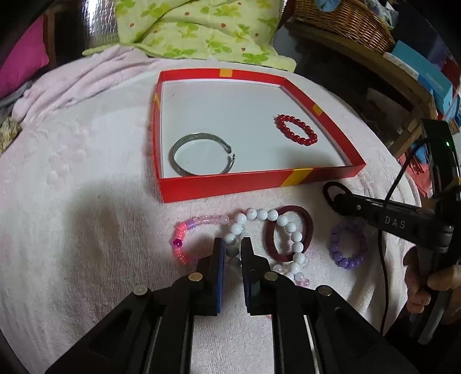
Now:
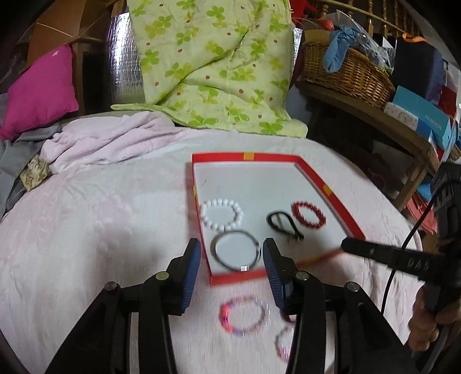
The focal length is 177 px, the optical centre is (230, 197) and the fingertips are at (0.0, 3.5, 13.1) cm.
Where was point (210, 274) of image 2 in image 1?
[157, 178]
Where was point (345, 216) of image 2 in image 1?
[339, 138]
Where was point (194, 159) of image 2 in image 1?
[163, 76]
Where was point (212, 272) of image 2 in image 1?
[164, 176]
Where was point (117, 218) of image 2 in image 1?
[72, 143]
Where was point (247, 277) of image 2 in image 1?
[212, 184]
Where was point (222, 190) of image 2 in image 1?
[192, 103]
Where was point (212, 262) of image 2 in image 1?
[168, 169]
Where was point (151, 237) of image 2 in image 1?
[105, 154]
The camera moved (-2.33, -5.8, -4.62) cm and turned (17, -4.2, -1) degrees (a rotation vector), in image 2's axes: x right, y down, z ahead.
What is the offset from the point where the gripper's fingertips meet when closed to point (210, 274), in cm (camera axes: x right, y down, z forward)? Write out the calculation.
Same point in image 1: (157, 178)
Lens distortion: too large to triangulate
Depth by eye ≈ 17.3 cm
Right of the camera ≈ -2.1 cm
Down from the camera ≈ 8.1 cm
Offset = (right, down, depth) − fingertips = (-2.1, 8.1, 17.3) − (0.0, 3.5, 13.1) = (-2.1, 4.6, 4.2) cm
Would the fingertips close on that exact spot? no
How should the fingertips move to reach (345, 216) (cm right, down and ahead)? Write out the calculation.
Same point in image 1: (339, 138)
Lens distortion: too large to triangulate
Depth by eye ≈ 28.5 cm
Right of the camera ≈ 21.8 cm
Down from the camera ≈ 3.6 cm
Offset = (right, down, depth) − fingertips = (21.8, 3.6, 28.5) − (0.0, 3.5, 13.1) = (21.8, 0.1, 15.4) cm
Would the fingertips close on that exact spot? no
